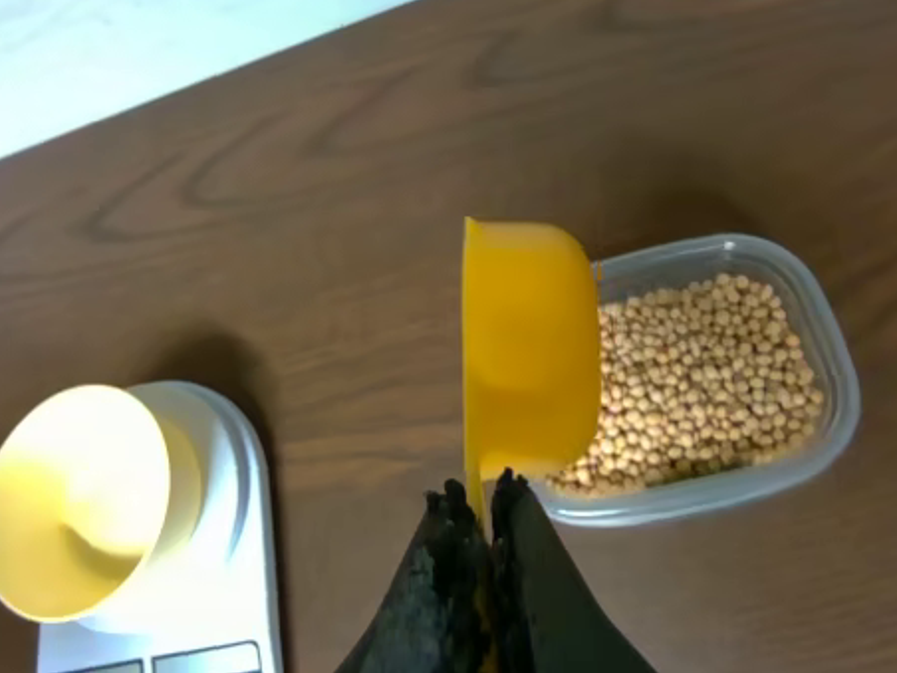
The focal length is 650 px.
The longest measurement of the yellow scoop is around 47 mm.
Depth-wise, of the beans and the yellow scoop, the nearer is the yellow scoop.
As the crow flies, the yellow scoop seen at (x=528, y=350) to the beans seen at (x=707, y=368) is 226 mm.
